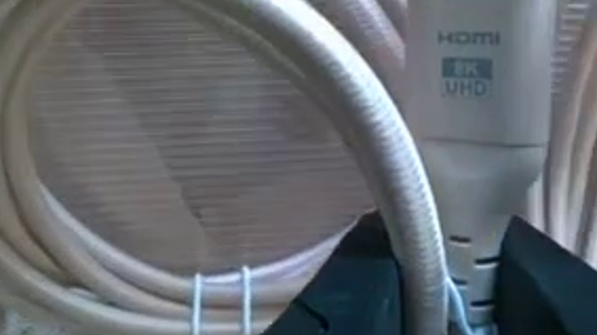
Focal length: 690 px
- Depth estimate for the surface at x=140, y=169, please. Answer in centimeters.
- 18.6 cm
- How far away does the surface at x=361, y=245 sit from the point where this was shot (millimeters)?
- 91 mm
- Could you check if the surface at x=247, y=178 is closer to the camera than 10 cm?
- nope
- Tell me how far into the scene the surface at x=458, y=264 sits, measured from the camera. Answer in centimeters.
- 10.1 cm
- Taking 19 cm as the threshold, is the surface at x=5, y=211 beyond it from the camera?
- nope
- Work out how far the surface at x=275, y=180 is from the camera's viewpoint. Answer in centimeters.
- 18.6 cm
